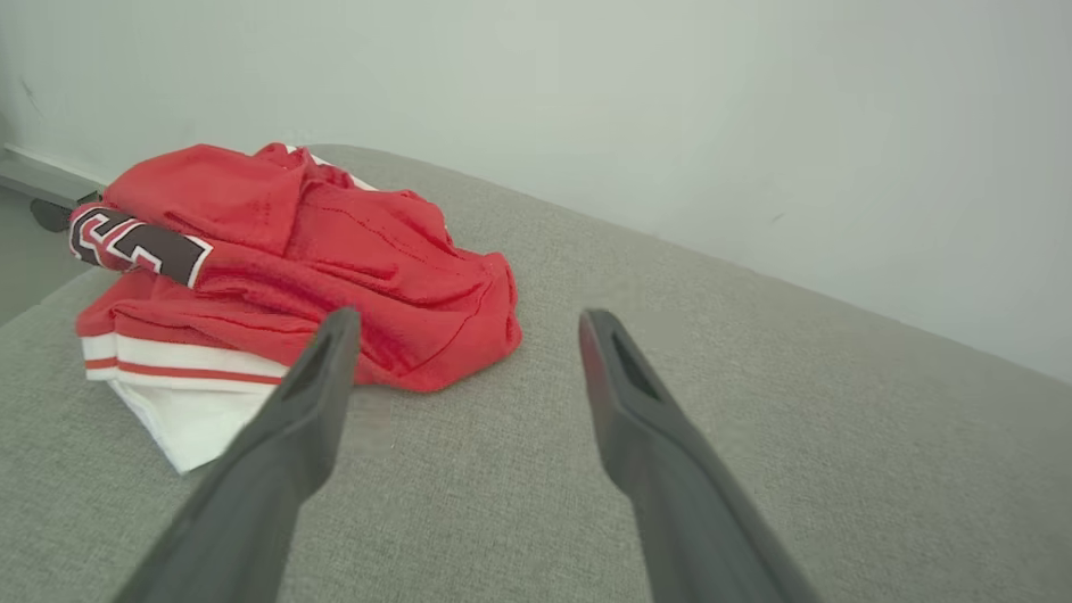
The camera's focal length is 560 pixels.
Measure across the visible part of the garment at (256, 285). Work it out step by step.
Actual span ≈ 19.5 cm
Opposite edges: (82, 341), (444, 226)
Span in the image = √((444 - 82)² + (341 - 226)²) = 380 px
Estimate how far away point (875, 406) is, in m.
0.338
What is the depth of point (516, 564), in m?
0.221
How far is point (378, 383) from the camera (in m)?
0.274
